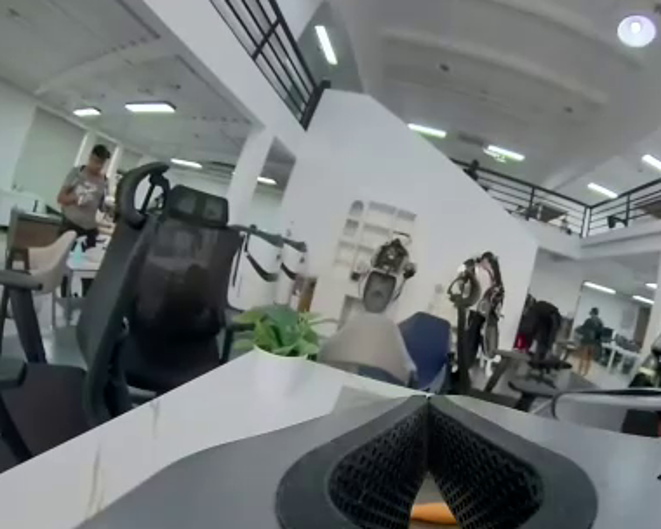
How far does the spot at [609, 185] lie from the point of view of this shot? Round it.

Around 449 cm.

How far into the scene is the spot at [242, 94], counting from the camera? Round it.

Looks like 267 cm.

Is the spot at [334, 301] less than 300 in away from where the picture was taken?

Yes

